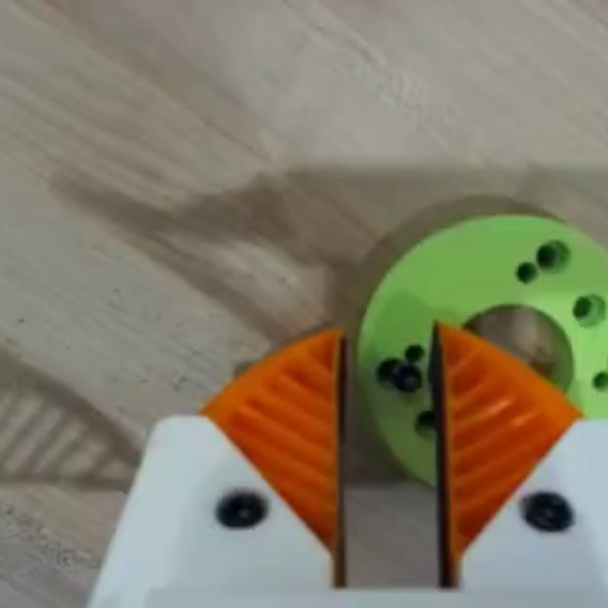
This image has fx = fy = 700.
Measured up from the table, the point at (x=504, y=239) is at 0.036 m.
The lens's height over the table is 0.217 m.
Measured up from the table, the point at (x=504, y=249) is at 0.036 m.
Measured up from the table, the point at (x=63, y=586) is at 0.000 m.
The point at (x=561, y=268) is 0.022 m above the table.
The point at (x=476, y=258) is 0.041 m above the table.
